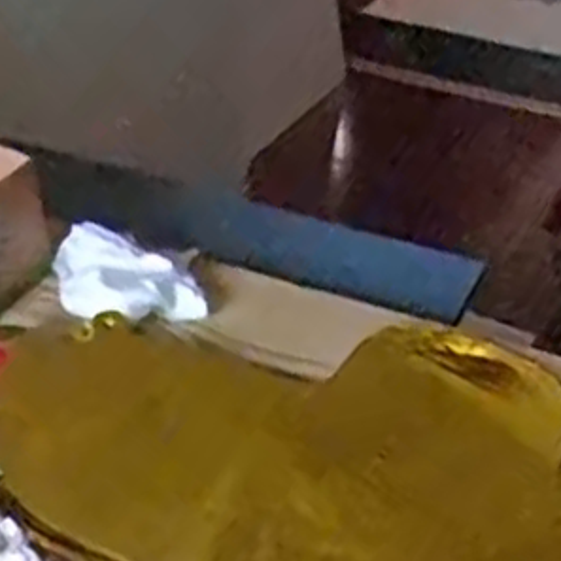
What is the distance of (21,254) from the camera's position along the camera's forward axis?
57.5cm

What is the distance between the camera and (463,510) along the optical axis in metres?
0.508

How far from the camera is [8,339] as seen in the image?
54.4 cm

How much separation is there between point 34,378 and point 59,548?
92 mm

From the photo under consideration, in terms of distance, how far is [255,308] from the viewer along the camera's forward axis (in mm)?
594

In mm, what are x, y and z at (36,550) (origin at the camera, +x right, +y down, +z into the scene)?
(-99, 110, 468)

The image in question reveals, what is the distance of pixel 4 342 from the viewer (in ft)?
1.777

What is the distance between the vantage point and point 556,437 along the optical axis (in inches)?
20.07

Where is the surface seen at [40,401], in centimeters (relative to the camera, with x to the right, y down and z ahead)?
(-11.0, 5.6, 52.8)

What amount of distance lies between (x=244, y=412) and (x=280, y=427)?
1.8 centimetres

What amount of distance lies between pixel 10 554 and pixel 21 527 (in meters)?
0.016

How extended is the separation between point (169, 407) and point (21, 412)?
66mm

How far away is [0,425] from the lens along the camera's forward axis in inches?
20.45

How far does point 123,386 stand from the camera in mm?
538

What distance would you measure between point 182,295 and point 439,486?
0.169 metres

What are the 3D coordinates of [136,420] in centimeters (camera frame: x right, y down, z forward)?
(-6.6, 6.5, 53.2)

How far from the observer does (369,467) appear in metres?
0.521
